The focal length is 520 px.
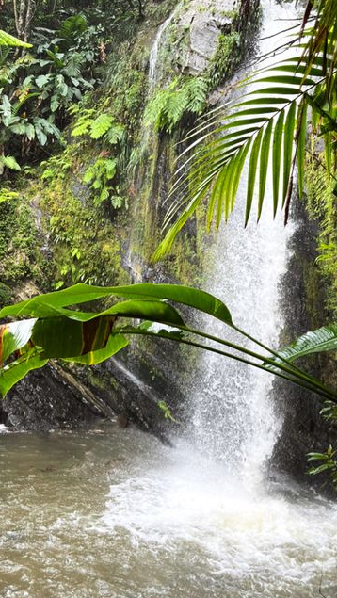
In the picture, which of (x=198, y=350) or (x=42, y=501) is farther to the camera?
(x=198, y=350)

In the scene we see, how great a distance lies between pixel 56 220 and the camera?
802 centimetres

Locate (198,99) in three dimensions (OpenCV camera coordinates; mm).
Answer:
(369, -2484, 6438)

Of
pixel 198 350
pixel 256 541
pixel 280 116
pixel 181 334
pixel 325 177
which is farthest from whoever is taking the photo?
pixel 198 350

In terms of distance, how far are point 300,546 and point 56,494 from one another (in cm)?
218

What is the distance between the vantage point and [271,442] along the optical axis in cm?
575

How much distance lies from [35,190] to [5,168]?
0.75 m

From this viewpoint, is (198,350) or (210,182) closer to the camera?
(210,182)

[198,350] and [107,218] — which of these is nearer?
[198,350]

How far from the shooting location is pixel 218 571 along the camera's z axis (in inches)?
148

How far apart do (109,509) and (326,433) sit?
224 cm

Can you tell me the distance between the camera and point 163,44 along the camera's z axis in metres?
7.73

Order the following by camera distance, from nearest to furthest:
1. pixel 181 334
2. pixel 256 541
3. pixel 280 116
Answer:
pixel 181 334
pixel 280 116
pixel 256 541

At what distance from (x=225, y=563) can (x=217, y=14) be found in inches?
257

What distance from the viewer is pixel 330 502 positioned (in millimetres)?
5163

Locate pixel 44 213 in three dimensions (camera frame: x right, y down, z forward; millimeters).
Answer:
(-1959, -1357, 8203)

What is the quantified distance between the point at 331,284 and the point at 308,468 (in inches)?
74.5

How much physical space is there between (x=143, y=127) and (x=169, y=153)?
3.01ft

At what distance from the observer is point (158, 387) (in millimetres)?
6945

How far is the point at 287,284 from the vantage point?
5.76 m

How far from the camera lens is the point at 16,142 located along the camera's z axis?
896 centimetres

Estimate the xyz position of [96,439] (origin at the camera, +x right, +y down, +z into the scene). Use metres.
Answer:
(-0.89, 1.74, 6.52)

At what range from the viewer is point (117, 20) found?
9540 mm
